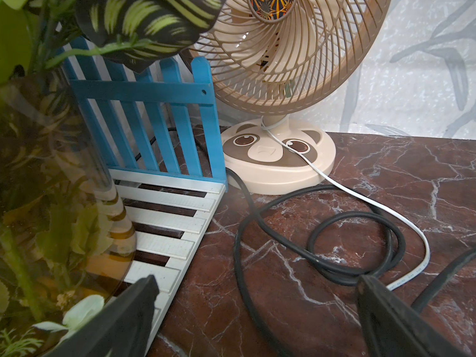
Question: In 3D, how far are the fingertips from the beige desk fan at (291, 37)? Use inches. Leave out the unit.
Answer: 9.7

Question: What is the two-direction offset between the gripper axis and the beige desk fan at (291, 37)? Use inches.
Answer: 1.6 to the right, 4.2 up

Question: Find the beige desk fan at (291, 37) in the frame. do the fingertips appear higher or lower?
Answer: lower

